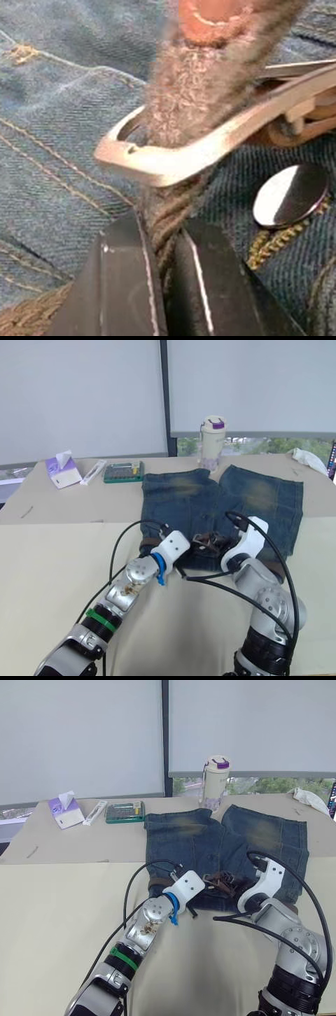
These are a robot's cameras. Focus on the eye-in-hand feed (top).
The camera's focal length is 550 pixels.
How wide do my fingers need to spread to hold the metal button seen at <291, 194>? approximately 1.6 cm
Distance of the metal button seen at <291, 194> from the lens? approximately 10.9 cm
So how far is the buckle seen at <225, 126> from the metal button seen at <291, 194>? approximately 4.0 cm
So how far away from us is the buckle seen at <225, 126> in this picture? approximately 7.5 cm
